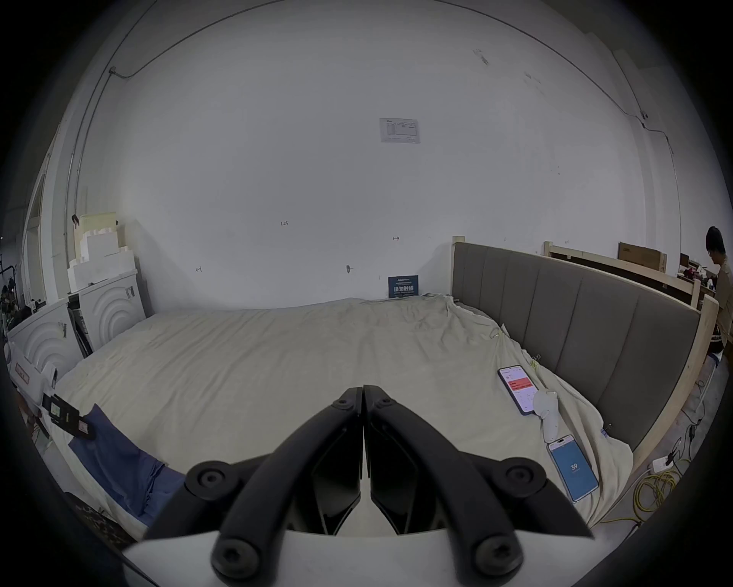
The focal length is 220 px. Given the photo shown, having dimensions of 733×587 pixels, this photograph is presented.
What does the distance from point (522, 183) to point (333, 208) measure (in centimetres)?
125.4

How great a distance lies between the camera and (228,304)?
3.943ft

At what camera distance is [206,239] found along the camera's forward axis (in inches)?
42.45

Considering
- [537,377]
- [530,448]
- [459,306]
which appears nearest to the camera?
[530,448]

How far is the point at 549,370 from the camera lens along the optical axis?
405mm

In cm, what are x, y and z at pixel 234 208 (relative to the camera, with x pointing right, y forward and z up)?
(-76.9, 104.6, 49.7)

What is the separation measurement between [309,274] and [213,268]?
63.6 centimetres

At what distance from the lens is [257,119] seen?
2.931 feet

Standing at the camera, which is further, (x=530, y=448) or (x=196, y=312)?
(x=196, y=312)

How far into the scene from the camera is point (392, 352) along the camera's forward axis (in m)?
0.659

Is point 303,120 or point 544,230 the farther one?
point 544,230

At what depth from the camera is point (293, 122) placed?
0.926m

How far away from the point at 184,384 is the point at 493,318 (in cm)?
108.0

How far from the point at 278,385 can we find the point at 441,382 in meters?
0.428

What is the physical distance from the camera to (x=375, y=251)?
117.5 cm

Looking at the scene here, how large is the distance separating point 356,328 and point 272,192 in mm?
871

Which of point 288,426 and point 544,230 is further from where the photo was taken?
point 544,230

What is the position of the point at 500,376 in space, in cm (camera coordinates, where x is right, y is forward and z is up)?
(35.0, 47.4, -21.5)

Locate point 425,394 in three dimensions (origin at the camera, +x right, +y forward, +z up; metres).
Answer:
(0.139, 0.469, -0.238)

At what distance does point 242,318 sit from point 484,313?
1120 millimetres

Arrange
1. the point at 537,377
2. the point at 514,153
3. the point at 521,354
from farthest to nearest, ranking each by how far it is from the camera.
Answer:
the point at 514,153 → the point at 521,354 → the point at 537,377

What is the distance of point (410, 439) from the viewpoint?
0.061 meters

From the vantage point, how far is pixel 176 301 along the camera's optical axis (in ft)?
3.835
